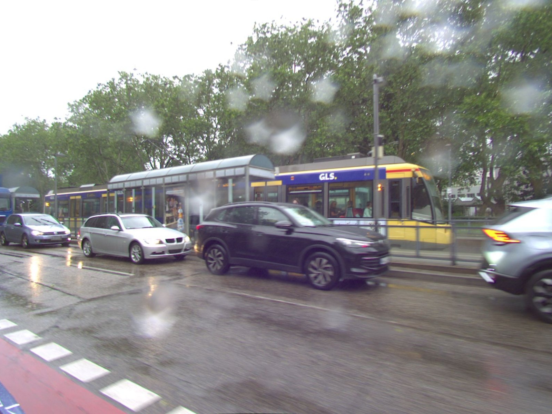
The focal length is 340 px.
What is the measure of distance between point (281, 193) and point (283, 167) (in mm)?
1057

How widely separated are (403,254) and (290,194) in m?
5.78

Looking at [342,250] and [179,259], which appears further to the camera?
[179,259]

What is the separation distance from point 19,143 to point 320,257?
80102 mm

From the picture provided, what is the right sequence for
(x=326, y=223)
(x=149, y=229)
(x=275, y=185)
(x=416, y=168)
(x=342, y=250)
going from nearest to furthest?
(x=342, y=250)
(x=326, y=223)
(x=149, y=229)
(x=416, y=168)
(x=275, y=185)

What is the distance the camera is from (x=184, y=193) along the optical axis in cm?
1258

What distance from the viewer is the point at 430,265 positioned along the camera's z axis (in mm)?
7809

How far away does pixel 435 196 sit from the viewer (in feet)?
41.1

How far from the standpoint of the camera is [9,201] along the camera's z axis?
61.4 feet

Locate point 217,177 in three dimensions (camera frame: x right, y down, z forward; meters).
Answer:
(-1.98, -0.99, 11.64)

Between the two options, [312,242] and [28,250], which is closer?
[312,242]

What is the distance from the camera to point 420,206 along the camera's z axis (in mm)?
12948

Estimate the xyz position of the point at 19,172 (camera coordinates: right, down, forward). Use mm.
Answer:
(-53028, -6986, 68297)

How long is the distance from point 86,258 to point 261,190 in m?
6.80

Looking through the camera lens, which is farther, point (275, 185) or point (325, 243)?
point (275, 185)

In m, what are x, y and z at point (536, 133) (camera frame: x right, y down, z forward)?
(16.15, -4.41, 22.29)

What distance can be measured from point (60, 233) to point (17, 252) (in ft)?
5.60

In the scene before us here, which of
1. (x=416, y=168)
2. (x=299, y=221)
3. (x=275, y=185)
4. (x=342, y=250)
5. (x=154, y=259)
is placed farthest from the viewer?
(x=275, y=185)

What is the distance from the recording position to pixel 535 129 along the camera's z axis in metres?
22.3

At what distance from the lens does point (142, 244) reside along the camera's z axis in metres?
9.29

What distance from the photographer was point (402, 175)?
36.8ft

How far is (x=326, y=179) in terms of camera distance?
12484 mm

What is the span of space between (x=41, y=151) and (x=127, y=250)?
72250mm
